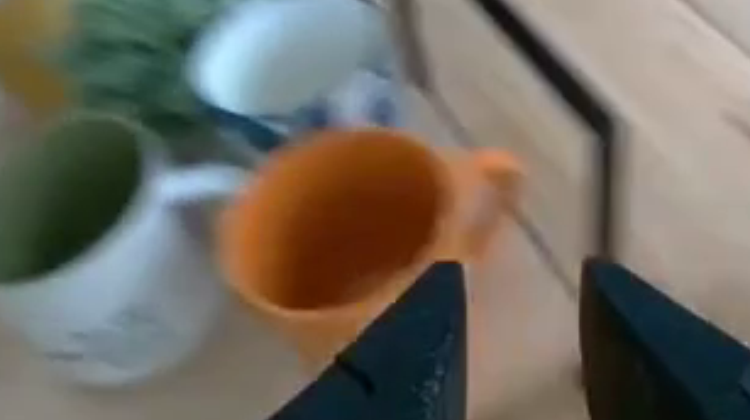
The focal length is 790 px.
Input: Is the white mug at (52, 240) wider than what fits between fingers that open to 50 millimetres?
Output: Yes
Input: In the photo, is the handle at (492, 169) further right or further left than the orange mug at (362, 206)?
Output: Right
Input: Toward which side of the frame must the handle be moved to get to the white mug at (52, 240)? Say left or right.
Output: Left
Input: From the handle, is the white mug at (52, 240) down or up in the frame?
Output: Down
